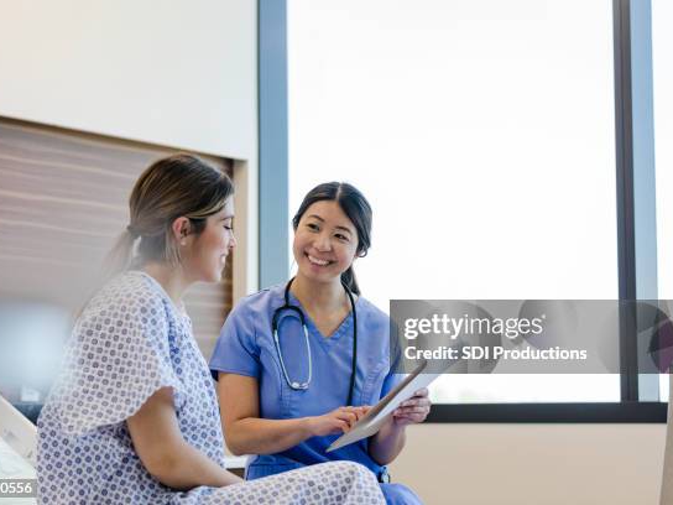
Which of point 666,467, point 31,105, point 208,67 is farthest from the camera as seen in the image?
point 208,67

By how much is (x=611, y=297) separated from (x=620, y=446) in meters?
0.52

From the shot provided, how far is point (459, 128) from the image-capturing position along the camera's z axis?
12.3 ft

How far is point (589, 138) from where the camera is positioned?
3.68m

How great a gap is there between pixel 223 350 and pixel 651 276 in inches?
75.1

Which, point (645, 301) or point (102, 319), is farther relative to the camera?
point (645, 301)

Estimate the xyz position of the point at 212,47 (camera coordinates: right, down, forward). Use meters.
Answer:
(-0.43, -0.71, 3.50)

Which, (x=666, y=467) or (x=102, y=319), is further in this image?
(x=666, y=467)

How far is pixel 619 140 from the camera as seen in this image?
142 inches

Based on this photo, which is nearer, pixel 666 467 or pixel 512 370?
pixel 666 467

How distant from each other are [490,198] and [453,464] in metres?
0.97

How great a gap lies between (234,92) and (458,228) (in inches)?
37.4

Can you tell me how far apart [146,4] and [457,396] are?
1.72m

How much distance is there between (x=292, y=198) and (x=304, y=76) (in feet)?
1.53

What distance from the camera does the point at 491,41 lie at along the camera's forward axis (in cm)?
374

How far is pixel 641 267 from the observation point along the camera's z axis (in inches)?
141

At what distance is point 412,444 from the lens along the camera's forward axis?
3.53 m

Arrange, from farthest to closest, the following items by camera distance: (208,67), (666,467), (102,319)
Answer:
1. (208,67)
2. (666,467)
3. (102,319)

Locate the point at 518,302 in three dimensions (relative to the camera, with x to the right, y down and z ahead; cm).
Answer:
(66, 18, 369)

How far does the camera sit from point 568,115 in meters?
3.69

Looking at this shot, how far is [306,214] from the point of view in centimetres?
236

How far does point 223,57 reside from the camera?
3.54m

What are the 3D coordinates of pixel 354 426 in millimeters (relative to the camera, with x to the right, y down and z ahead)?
(34, 329, 1919)
